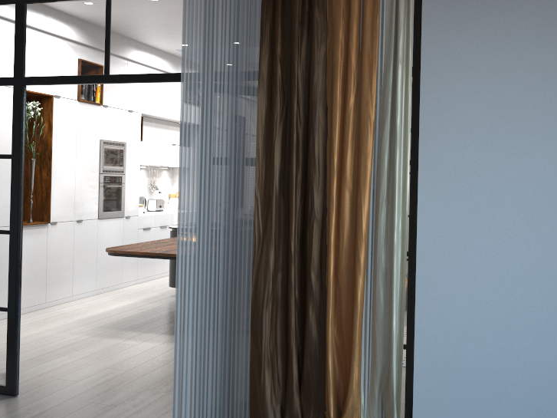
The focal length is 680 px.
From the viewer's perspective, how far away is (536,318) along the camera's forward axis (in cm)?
340

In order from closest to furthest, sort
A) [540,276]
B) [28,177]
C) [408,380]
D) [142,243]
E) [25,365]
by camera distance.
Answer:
[540,276], [408,380], [25,365], [142,243], [28,177]

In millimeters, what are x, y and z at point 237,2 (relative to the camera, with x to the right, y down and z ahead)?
(-235, -1171, 3822)

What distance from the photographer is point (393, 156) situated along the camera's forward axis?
11.6 ft

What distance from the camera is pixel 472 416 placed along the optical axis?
3519mm

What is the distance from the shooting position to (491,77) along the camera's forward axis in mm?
3426

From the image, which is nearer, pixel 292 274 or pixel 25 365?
pixel 292 274

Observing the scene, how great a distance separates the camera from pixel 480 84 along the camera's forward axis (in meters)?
3.45

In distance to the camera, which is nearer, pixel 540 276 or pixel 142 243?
pixel 540 276

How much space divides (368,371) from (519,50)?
6.04ft

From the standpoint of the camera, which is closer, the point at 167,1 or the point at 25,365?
the point at 167,1

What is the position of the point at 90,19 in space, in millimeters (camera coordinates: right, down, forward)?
(-1232, -1239, 4438)

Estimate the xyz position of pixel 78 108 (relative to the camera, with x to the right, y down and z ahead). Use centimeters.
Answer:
(-239, -120, 817)

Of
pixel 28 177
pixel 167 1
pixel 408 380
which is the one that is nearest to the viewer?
pixel 408 380

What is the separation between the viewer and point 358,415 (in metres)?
3.55

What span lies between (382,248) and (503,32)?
1269mm

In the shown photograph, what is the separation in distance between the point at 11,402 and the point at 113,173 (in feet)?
15.4

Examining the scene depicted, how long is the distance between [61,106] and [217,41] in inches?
178

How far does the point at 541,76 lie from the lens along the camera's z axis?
3.35 m

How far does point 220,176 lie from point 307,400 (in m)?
1.32

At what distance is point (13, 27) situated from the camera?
4.63 meters

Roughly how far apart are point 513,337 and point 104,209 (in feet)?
20.5

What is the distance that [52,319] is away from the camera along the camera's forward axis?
719 cm
